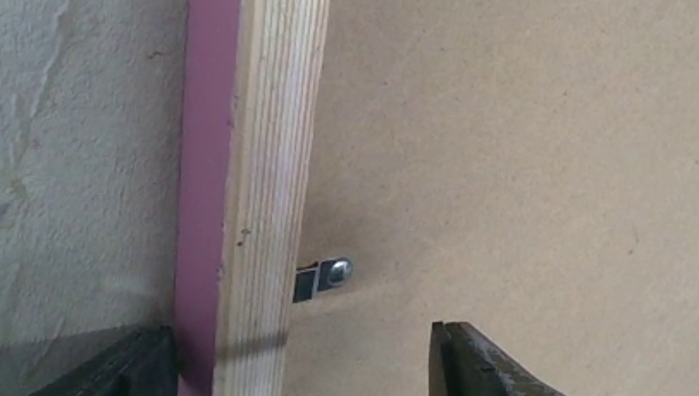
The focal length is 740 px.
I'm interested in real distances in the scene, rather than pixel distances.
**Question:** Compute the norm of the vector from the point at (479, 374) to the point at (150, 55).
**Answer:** 2.9 in

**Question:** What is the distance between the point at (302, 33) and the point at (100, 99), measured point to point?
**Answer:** 1.4 in

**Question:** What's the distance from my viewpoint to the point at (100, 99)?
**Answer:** 4.8 in

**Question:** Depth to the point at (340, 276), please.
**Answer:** 6.4 in

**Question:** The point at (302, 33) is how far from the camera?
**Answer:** 4.6 in

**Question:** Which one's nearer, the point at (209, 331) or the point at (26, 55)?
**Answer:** The point at (26, 55)

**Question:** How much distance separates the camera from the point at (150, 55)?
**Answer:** 4.9 in

